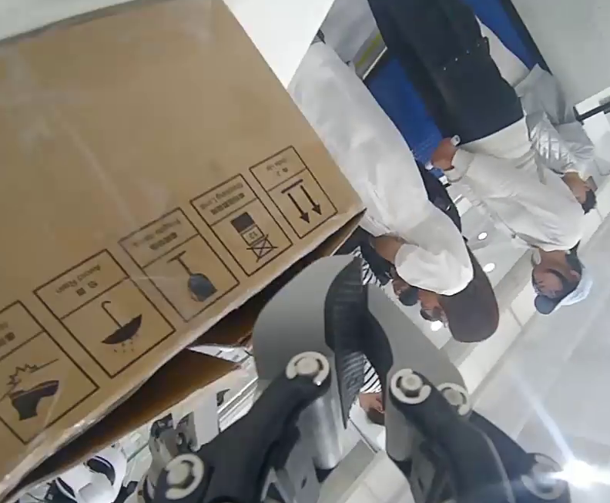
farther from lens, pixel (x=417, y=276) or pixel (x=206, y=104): Pixel (x=417, y=276)
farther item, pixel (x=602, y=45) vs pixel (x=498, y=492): Pixel (x=602, y=45)
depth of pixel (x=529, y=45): 74.7 inches
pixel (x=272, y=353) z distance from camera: 3.9 inches
